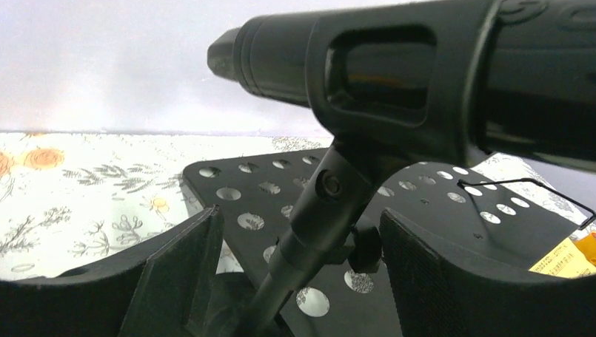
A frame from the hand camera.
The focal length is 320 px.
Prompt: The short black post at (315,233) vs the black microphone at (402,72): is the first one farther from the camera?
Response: Yes.

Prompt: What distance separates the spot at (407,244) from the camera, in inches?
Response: 4.2 inches.

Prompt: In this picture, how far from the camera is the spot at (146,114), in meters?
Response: 0.329 meters.

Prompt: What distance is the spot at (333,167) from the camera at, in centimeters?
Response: 10.7 centimeters.

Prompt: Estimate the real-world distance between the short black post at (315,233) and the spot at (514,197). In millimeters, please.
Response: 398 millimeters.

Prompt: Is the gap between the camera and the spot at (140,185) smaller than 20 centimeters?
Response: No.

